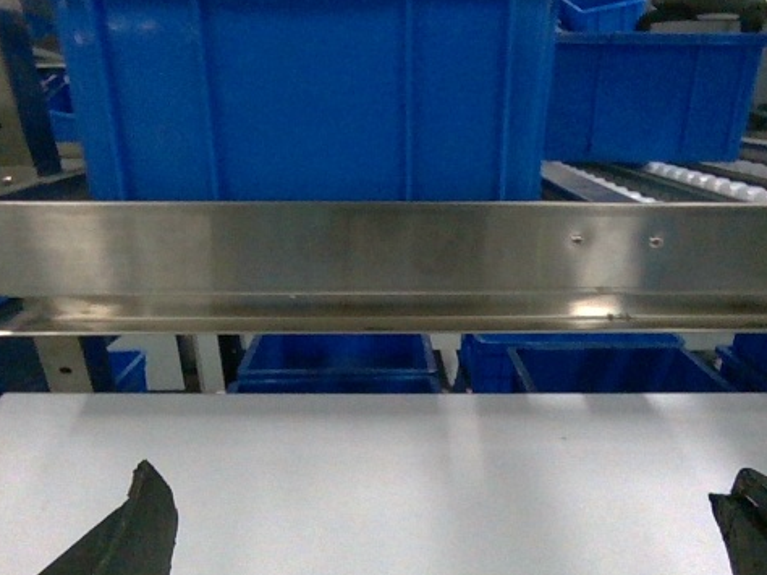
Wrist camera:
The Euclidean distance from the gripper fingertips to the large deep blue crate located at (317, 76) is 40 cm.
